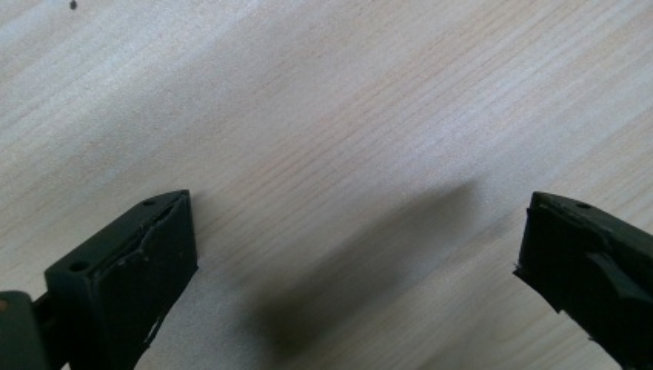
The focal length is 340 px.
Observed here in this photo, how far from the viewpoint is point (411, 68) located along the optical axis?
9.8 cm

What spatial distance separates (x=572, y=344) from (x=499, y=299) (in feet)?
0.108

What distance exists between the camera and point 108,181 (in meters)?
0.095

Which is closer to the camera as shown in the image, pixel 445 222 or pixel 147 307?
pixel 147 307

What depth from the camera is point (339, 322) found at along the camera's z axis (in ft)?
0.355

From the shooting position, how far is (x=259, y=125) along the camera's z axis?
9.7 centimetres

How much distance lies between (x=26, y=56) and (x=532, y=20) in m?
0.143

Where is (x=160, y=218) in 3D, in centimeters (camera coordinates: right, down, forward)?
(-3.7, 0.7, 7.4)

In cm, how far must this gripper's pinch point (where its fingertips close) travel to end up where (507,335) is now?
6.9

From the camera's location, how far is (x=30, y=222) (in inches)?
3.71

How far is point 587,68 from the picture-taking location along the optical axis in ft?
0.341

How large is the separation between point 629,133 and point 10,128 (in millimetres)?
186

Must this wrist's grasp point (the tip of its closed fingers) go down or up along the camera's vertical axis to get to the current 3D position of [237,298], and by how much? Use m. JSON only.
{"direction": "down", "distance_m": 0.028}

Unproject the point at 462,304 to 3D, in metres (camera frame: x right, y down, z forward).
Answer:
(0.046, 0.040, 0.112)

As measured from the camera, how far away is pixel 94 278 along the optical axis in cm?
5.5

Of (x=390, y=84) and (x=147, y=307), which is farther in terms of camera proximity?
(x=390, y=84)

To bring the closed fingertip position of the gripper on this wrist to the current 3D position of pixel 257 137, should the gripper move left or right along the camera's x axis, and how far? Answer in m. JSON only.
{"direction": "left", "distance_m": 0.030}

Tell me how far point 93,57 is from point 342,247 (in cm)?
8.8

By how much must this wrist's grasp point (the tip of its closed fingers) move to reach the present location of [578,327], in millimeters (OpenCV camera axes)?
(80, 43, 4)

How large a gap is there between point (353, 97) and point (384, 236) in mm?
44

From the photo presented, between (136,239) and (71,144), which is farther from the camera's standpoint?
(71,144)

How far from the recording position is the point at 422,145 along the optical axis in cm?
10.2

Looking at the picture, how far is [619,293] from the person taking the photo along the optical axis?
0.056 meters

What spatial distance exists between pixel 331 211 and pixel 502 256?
2.36 inches

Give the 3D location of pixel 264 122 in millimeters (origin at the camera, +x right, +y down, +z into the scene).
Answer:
(-18, -18, 97)
